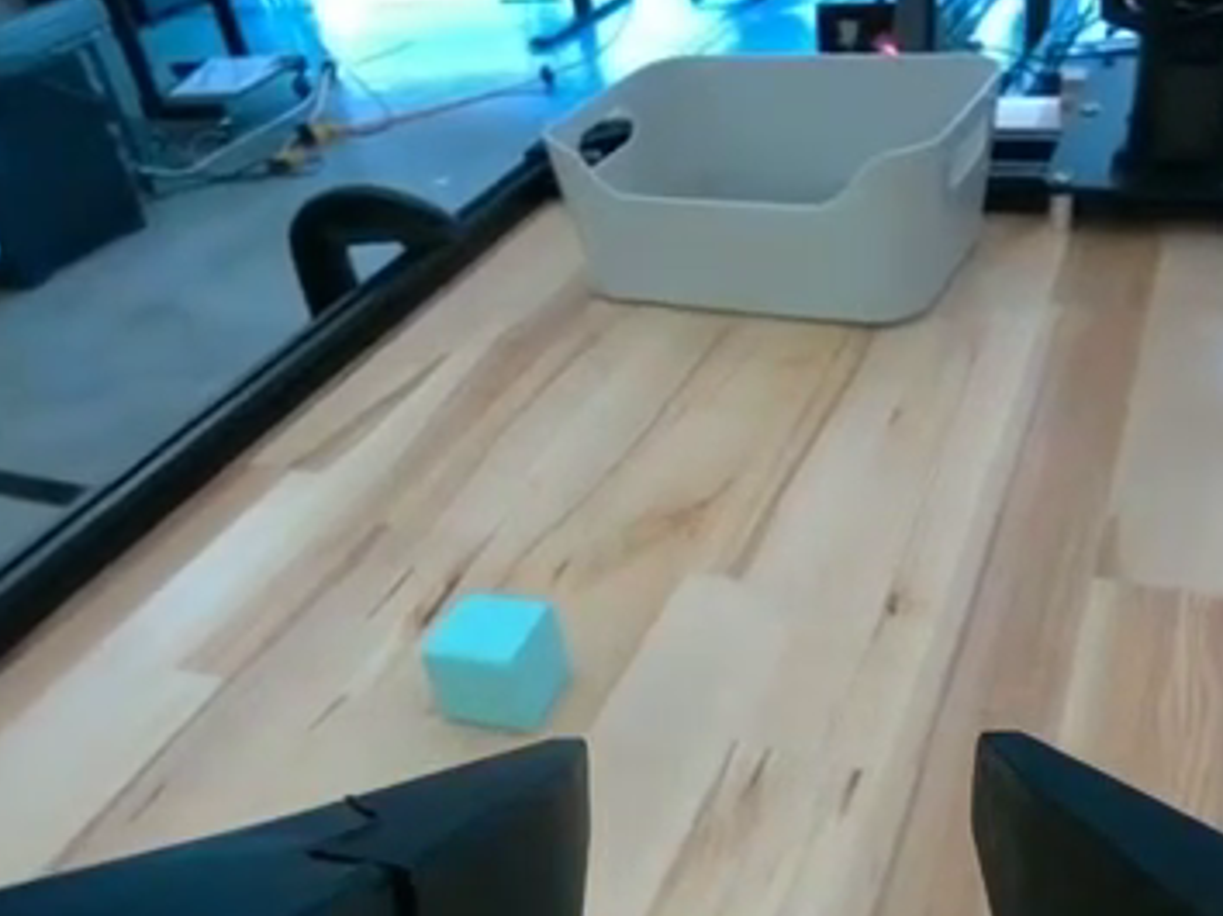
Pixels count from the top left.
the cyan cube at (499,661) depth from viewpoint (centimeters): 32.6
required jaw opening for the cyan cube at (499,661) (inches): 1.7
